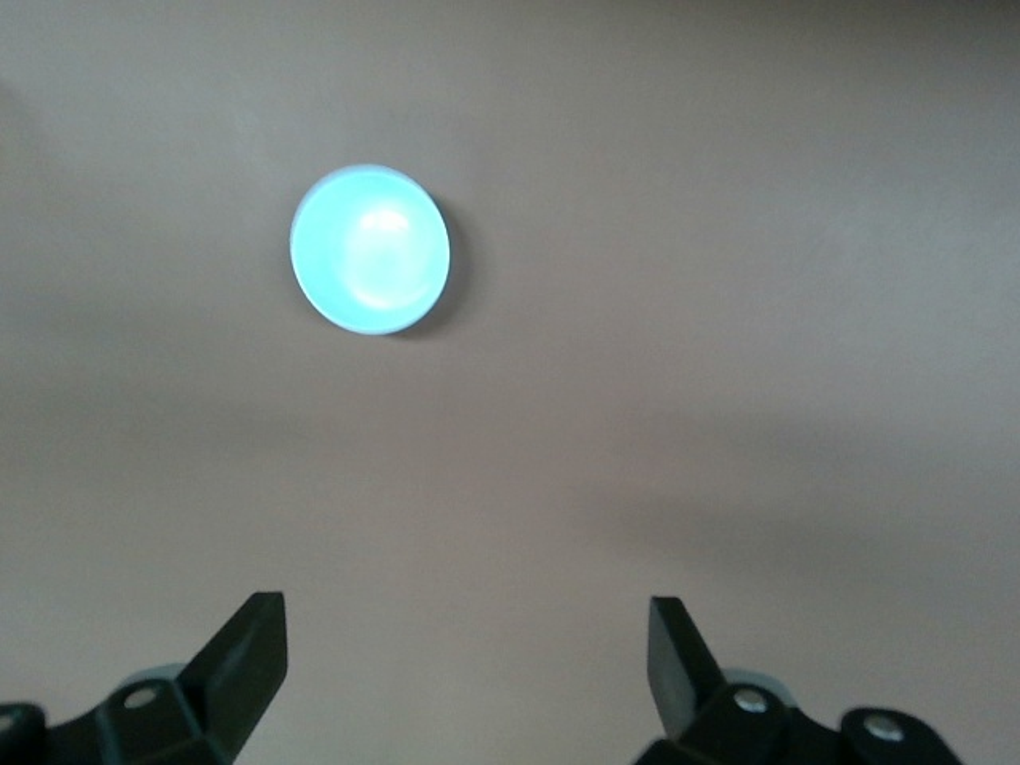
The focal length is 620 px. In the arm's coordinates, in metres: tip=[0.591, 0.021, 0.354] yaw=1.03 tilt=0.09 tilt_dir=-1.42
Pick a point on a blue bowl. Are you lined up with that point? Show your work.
Blue bowl: at (370, 243)
Going straight down, the gripper lands at: (526, 383)
Error right in the image ≈ -0.124 m
Error up in the image ≈ 0.115 m
Image right, in the arm's axes = (cos(yaw), sin(yaw)) = (cos(1.03), sin(1.03)) = (0.515, 0.857)
Image up, in the arm's axes = (-sin(yaw), cos(yaw)) = (-0.857, 0.515)
Move = error right × image right + error up × image up = -0.124 × (0.515, 0.857) + 0.115 × (-0.857, 0.515) = (-0.162, -0.047) m
Target = tip + move = (0.591, 0.021) + (-0.162, -0.047) = (0.429, -0.026) m
Length of the move = √((-0.162)² + (-0.047)²) = 0.169 m
Lined up (within 0.02 m)? 0.169 ≥ 0.02, so no
